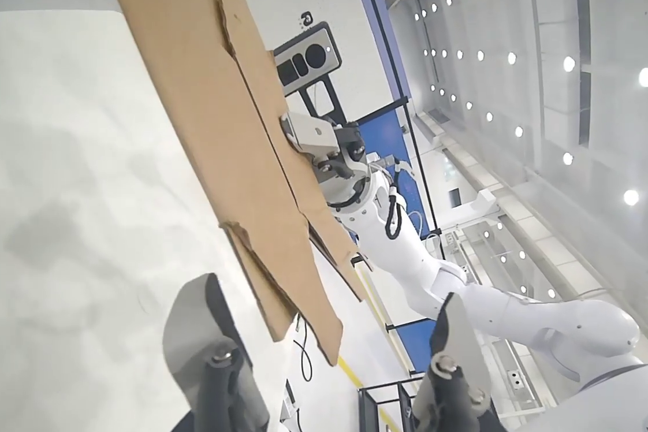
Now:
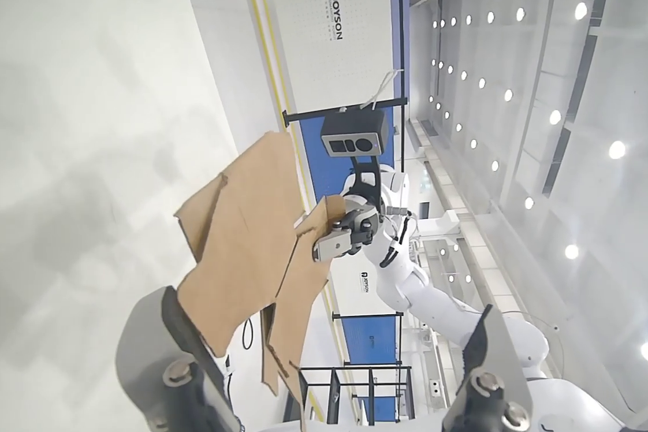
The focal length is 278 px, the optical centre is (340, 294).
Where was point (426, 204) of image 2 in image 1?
[455, 190]
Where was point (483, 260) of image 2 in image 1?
[533, 232]
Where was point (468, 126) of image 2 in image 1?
[478, 101]
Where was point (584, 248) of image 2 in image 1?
[644, 190]
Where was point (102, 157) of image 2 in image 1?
[119, 254]
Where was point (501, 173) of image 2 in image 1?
[527, 137]
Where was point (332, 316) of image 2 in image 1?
[386, 327]
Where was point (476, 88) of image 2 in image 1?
[476, 62]
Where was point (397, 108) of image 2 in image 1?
[399, 108]
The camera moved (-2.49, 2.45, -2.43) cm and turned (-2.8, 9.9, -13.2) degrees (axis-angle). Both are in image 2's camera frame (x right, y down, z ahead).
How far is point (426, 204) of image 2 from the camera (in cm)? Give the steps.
Match in image 1: (455, 190)
Lens distortion: small
With the camera's turn undone = (455, 190) rotated by (2.8, -9.9, 13.2) degrees = (425, 204)
Parallax in x = 425 - 426 = -1 px, too small to triangulate
Depth by eye ≈ 631.6 cm
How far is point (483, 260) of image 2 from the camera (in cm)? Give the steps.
Match in image 1: (533, 232)
Lens distortion: small
With the camera's turn undone = (533, 232) rotated by (2.8, -9.9, 13.2) degrees = (480, 261)
Parallax in x = 480 - 483 = -3 px, too small to triangulate
Depth by eye ≈ 561.2 cm
